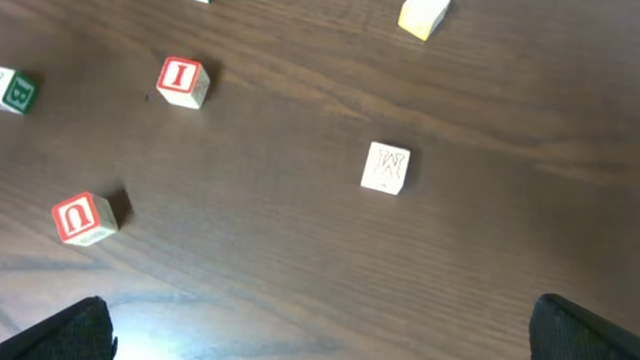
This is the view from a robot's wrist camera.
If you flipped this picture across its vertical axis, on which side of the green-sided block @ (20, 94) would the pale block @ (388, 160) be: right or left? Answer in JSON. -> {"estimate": "left"}
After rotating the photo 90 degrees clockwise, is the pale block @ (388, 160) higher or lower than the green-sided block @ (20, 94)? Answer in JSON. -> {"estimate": "lower"}
